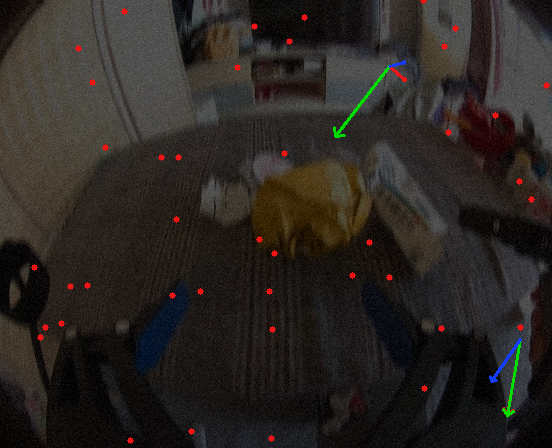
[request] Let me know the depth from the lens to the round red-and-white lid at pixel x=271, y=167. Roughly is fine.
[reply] Approx. 28 cm
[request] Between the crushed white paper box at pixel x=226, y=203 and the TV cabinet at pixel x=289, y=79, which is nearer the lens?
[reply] The crushed white paper box
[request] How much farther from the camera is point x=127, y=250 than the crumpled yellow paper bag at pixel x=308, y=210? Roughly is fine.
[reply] Approx. 7 cm
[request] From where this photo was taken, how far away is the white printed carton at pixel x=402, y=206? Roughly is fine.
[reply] Approx. 20 cm
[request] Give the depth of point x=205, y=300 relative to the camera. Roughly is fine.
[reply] Approx. 20 cm
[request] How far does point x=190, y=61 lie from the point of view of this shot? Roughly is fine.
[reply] Approx. 119 cm
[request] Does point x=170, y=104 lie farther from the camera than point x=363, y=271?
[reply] Yep
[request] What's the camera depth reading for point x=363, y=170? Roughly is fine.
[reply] Approx. 24 cm
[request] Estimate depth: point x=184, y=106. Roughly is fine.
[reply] Approx. 87 cm
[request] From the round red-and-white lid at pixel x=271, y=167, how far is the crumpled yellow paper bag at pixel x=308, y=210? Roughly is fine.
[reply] Approx. 13 cm
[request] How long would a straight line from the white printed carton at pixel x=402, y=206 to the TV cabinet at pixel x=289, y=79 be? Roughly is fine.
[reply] Approx. 143 cm
